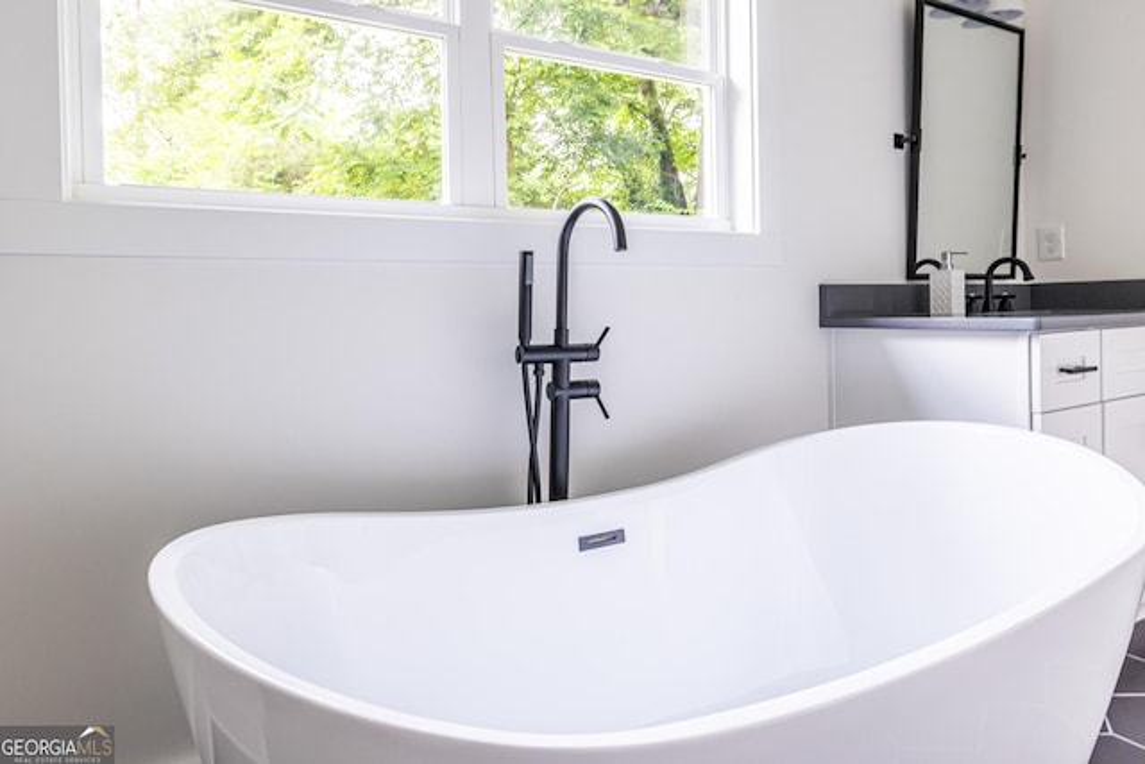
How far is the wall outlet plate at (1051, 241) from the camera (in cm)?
295.1
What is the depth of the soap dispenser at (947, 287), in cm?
242.8
